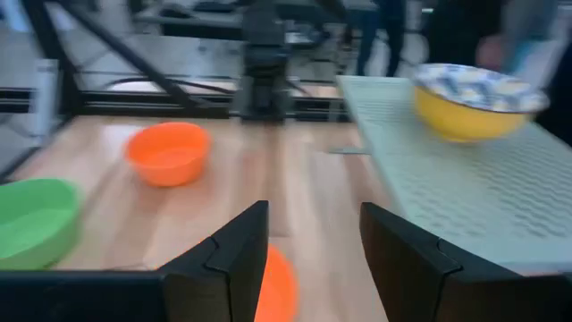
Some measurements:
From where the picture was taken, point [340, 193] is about 431 mm away.
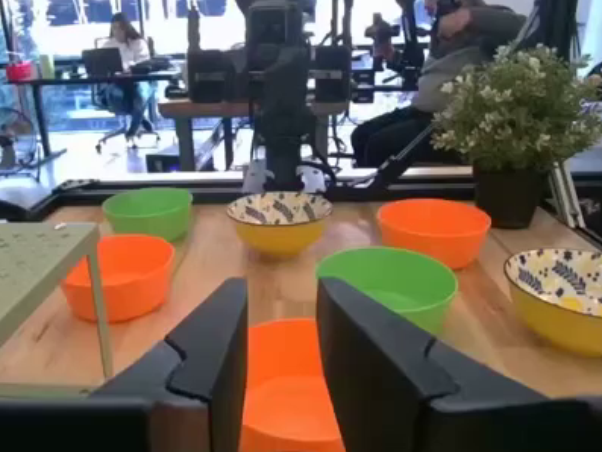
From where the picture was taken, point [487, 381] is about 66 mm away.
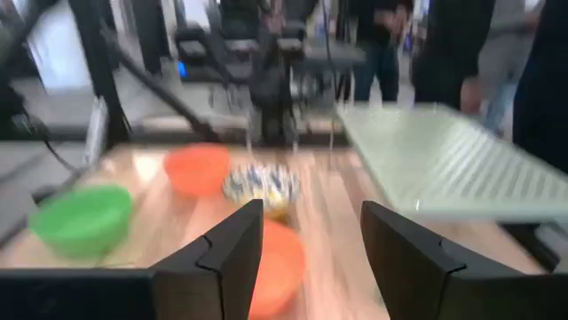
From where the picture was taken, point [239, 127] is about 738 mm away.
